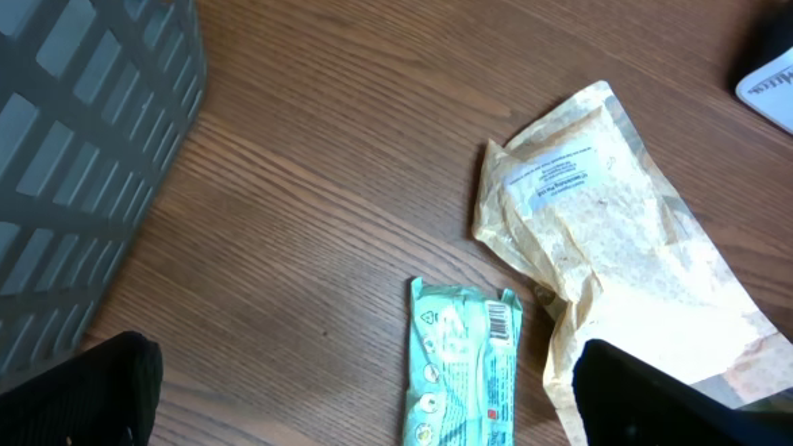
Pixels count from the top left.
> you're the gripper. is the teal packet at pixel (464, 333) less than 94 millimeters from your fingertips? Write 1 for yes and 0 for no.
0
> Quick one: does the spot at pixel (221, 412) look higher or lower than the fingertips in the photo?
Lower
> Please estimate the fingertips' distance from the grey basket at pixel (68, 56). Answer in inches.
Approximately 5.2 inches
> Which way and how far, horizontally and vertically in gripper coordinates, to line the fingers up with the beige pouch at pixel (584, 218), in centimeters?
Right 14.7 centimeters, down 6.4 centimeters
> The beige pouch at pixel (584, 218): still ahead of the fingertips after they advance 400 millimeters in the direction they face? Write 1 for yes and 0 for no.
0
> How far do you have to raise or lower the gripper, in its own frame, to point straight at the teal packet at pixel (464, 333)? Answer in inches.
Down 5.3 inches
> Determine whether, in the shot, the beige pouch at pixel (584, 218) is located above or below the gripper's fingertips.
Above
